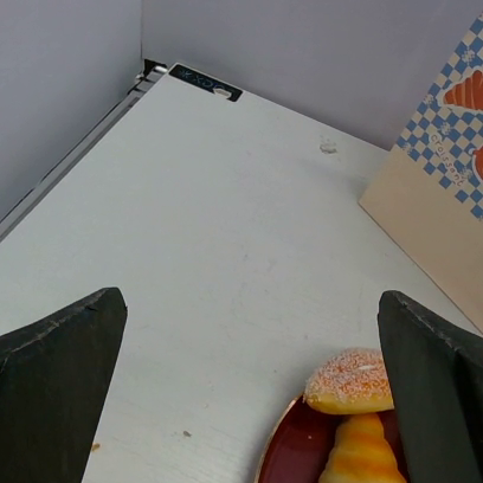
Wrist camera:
Query: From the camera's view, does the sugared bun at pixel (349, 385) add to the count of things on the gripper's right side?
Result: yes
Query: If you guide a person sharing the camera's view toward the sugared bun by clock directions, with 12 straight ahead, is it closer to 9 o'clock or 3 o'clock?
Result: 3 o'clock
